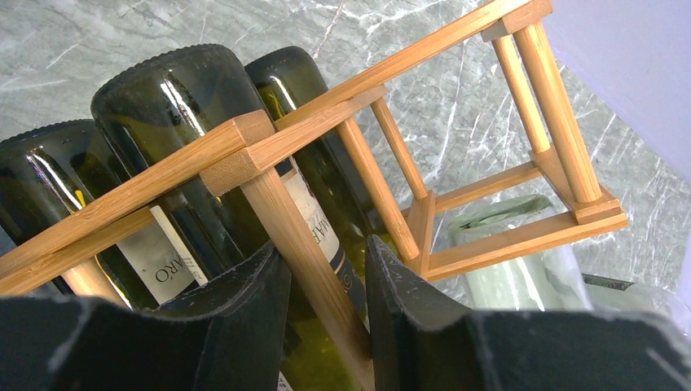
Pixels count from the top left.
> Horizontally speaking, is the bottle at x=181, y=93 right of the tool tip?
Nope.
> Along the approach axis only, how far from the fingertips to the bottle at x=181, y=93 (millimeters)?
39 millimeters.
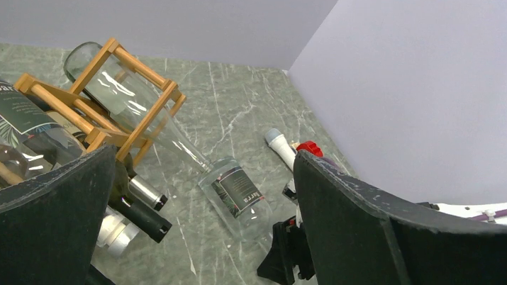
> Horizontally speaking, is the bottle at x=115, y=86 right of the tool tip?
Nope.
> Along the approach axis only, how far from the fingertips to the bottle at x=115, y=86 (millimeters)?
275 millimeters.
